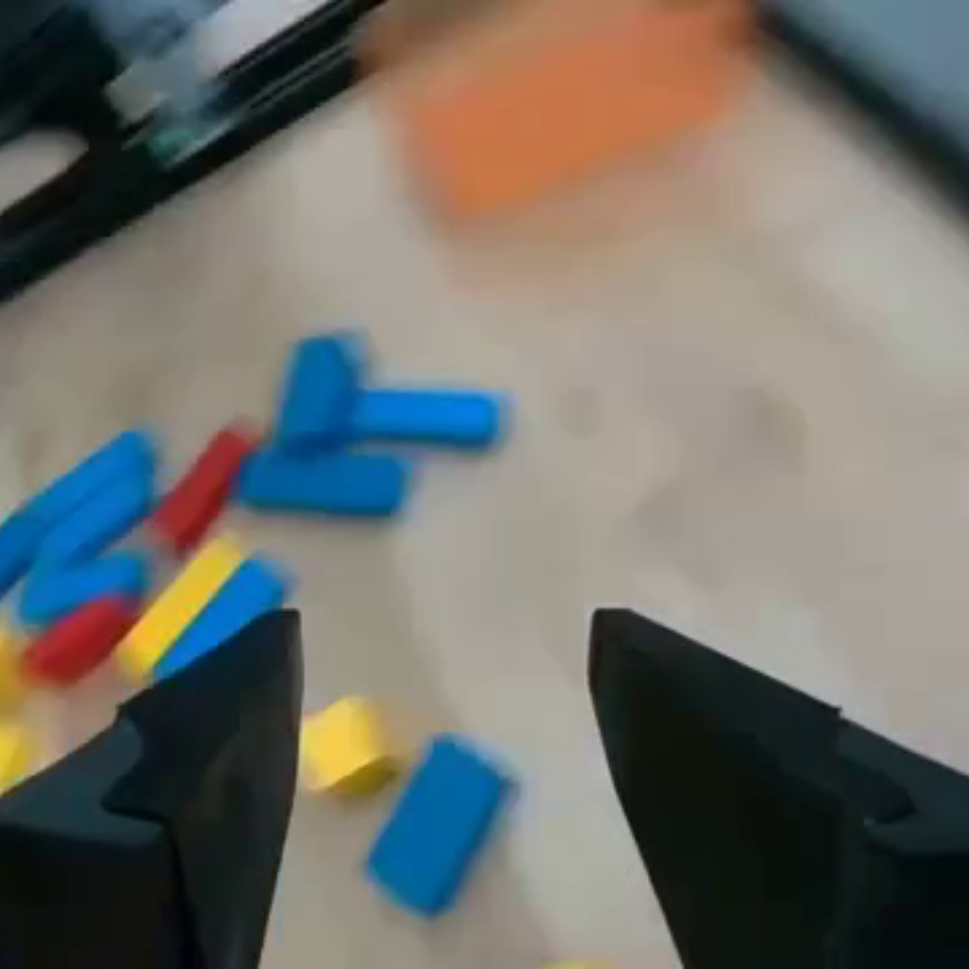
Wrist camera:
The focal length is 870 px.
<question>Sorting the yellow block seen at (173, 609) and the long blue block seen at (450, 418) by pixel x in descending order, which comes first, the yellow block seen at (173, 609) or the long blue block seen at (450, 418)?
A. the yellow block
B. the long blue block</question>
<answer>B</answer>
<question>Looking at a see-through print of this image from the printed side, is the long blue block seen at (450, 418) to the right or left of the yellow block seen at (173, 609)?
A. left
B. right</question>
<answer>B</answer>
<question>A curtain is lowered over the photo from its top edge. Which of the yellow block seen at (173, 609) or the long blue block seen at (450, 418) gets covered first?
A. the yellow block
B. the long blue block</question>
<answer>B</answer>
